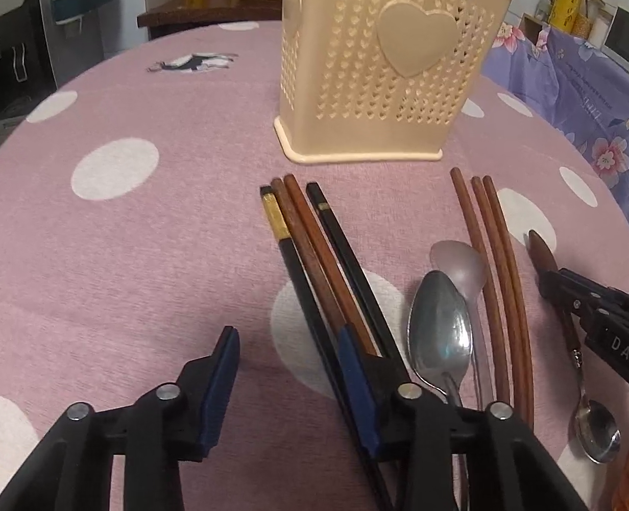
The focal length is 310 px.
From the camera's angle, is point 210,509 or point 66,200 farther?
point 66,200

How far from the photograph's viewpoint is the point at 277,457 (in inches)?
4.13

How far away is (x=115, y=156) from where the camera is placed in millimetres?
190

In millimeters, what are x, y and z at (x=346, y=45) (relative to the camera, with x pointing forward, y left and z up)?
(141, -19, 113)

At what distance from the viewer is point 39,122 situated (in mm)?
212

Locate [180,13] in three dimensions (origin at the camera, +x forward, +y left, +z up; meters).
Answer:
(0.539, 0.310, 0.593)

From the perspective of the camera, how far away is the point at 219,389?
8.3cm

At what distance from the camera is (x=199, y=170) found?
0.190m

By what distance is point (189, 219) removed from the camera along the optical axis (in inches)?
6.55

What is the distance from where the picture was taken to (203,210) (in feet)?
0.562

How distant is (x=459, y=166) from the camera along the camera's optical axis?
24.0 cm

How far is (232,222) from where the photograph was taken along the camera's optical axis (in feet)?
0.556

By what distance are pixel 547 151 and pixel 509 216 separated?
22.0 centimetres

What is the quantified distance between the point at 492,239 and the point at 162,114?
28.0 cm

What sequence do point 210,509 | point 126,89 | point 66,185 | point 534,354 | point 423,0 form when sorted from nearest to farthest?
point 210,509 < point 423,0 < point 534,354 < point 66,185 < point 126,89

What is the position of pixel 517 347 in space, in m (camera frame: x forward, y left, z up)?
(0.144, -0.115, -0.051)

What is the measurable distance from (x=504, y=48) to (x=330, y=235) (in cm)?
80.6

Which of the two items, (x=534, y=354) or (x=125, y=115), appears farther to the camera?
(x=125, y=115)

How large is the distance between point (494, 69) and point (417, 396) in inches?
33.20

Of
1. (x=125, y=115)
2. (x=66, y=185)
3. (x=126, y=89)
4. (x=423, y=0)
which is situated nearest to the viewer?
(x=423, y=0)

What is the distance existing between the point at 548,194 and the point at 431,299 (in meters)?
0.233

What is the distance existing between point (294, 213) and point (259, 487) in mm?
136
